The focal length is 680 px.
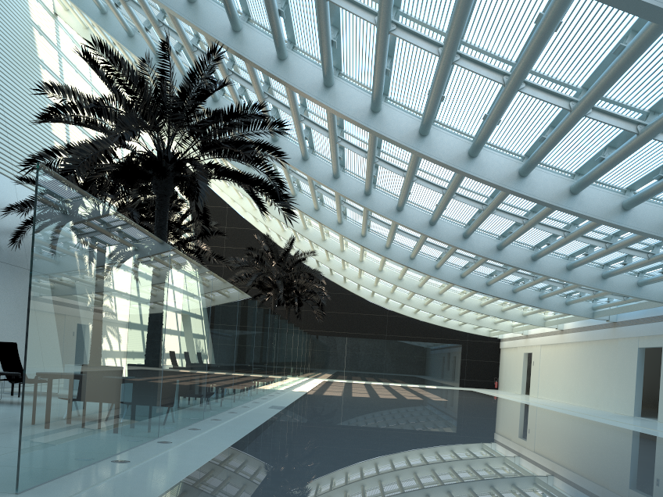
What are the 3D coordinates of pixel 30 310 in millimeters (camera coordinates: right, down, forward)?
(-2396, 498, 5461)

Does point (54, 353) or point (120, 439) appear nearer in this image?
point (54, 353)

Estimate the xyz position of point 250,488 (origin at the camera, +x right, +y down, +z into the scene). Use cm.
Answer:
(-77, 226, 620)

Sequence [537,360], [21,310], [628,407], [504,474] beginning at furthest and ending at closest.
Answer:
[537,360] → [628,407] → [21,310] → [504,474]

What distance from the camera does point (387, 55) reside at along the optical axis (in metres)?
10.6

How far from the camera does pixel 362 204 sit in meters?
18.6

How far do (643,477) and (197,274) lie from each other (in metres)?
7.24

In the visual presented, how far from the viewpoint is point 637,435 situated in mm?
14843

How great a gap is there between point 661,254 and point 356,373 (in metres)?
28.0

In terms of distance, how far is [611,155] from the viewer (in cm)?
1047

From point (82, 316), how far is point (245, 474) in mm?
2295

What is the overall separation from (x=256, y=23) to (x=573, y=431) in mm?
10688

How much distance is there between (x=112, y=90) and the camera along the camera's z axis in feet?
41.8

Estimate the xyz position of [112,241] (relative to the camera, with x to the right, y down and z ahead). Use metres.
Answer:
(-2.29, -0.06, 7.29)

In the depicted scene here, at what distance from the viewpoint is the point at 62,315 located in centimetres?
604

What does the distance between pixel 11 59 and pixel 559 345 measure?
937 inches

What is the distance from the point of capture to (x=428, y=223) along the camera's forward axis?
1849cm

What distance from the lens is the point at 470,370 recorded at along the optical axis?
138 ft

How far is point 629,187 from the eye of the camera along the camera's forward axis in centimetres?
1228

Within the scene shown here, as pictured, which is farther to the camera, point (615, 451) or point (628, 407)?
point (628, 407)

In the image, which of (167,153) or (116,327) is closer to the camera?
(116,327)

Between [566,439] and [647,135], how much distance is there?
6.34 metres

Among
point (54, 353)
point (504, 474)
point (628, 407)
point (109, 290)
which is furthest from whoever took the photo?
point (628, 407)
